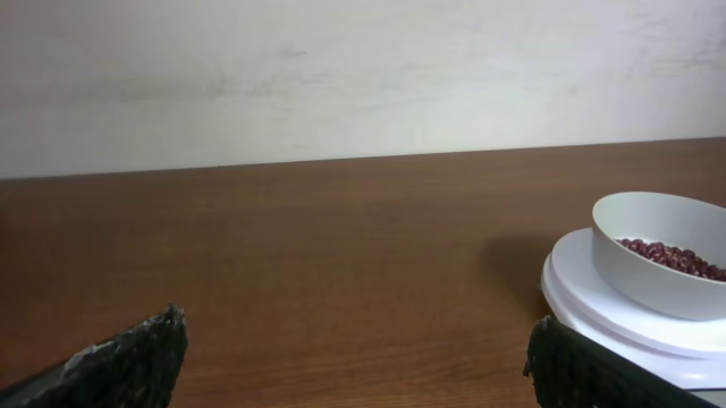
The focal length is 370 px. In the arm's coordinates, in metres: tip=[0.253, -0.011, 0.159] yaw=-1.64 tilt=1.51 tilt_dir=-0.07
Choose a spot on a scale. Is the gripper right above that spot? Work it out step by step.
Scale: at (674, 346)
Spot straight below the gripper: below the image
Offset right in the image ≈ 0.207 m
Offset up in the image ≈ 0.103 m
Image right, in the arm's axes = (cos(yaw), sin(yaw)) = (cos(-1.64), sin(-1.64)) = (-0.069, -0.998)
Image up, in the arm's axes = (-sin(yaw), cos(yaw)) = (0.998, -0.069)
Move = offset right × image right + offset up × image up = 0.207 × (-0.069, -0.998) + 0.103 × (0.998, -0.069) = (0.089, -0.214) m
New position = tip + move = (0.253, -0.011) + (0.089, -0.214) = (0.342, -0.225) m
Length of the move = √(0.089² + (-0.214)²) = 0.232 m
Lined up (within 0.02 m)? 0.232 ≥ 0.02, so no
